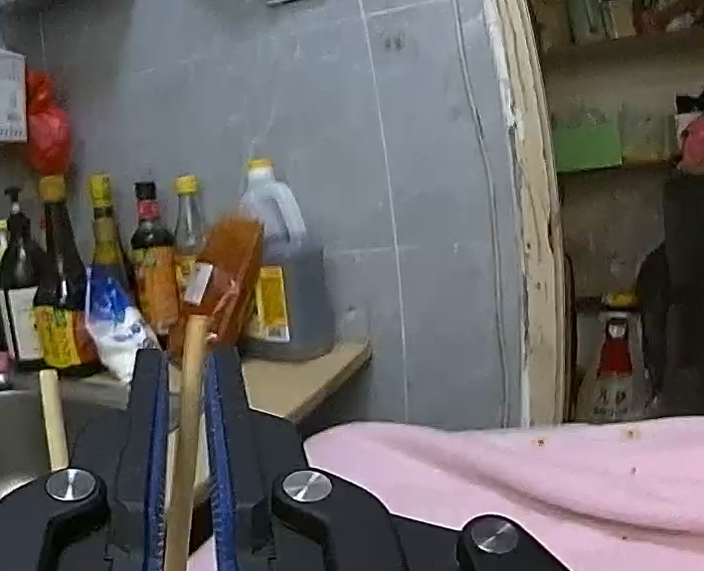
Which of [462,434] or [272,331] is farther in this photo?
[272,331]

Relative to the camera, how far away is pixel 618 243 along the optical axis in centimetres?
186.9

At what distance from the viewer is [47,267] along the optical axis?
72.4 centimetres

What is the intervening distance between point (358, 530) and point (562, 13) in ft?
6.784

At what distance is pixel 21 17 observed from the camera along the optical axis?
86.8cm

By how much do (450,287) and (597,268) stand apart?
51.77 inches

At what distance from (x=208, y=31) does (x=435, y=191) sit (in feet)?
1.294

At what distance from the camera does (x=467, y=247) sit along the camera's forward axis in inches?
29.85

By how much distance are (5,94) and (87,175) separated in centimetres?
20.1

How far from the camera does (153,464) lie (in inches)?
3.38

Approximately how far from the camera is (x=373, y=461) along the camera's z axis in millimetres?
447

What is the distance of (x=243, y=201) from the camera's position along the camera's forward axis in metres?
0.770

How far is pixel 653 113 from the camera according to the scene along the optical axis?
5.865 ft

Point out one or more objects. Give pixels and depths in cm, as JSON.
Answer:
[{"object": "wooden chopstick", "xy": [182, 498], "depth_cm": 10.8}, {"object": "pink towel", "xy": [629, 527], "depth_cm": 31.6}]

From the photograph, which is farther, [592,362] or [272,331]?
[592,362]

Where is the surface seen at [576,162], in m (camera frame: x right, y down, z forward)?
(0.704, -0.344, 1.766)

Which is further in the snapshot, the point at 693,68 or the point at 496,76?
the point at 693,68

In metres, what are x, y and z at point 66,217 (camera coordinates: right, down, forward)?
(-0.368, -0.085, 0.727)
